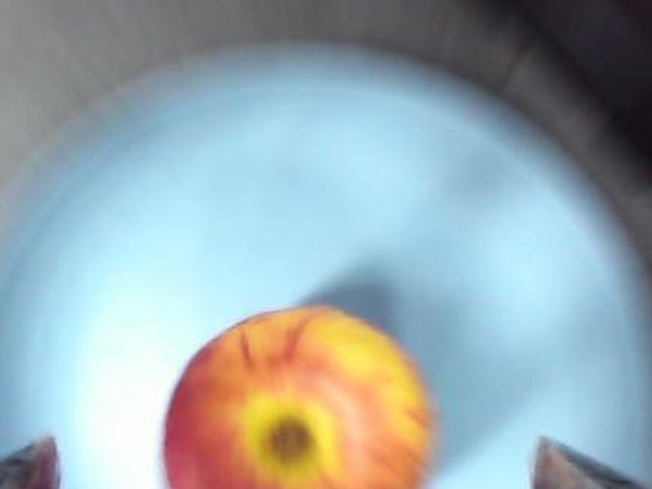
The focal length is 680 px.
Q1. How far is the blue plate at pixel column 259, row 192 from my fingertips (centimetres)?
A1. 10.4 cm.

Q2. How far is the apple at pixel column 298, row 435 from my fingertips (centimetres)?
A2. 1.7 cm.

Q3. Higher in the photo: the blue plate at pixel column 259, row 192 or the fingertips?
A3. The blue plate at pixel column 259, row 192.

